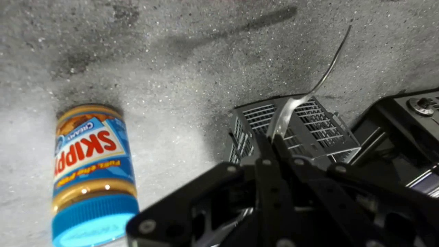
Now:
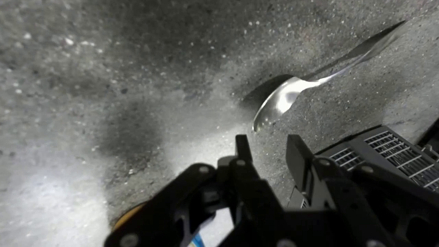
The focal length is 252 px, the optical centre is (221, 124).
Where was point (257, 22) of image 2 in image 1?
out of view
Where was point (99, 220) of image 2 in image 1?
[46, 109]
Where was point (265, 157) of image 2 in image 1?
[195, 93]
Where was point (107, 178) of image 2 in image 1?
[52, 70]
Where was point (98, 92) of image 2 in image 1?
out of view
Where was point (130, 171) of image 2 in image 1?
[71, 70]
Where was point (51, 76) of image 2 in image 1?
out of view
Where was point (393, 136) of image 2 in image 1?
[316, 104]
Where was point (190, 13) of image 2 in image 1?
out of view
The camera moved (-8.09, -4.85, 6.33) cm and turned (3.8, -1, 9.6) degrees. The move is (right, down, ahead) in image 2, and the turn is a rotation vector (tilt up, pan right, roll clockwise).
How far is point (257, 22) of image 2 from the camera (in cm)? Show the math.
Same point in image 1: out of view, so can't triangulate
Depth by eye ≈ 15.9 cm
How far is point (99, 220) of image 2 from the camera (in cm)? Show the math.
Same point in image 1: (46, 109)
Lens distortion: small
Without the rotation = (46, 109) rotated by (-3.8, 1, -9.6) degrees = (53, 154)
Disparity in y = 154 - 220 = -66 px
Pixels from centre = 154 - 124 = 30 px
Depth = (focal length · move down - pixels from centre · move ahead) / disparity = (252 · (-4.85) - 30 · 6.33) / (-66) = (-1222.2 - 189.9) / (-66) = -1412.1 / (-66) = 21.4 cm
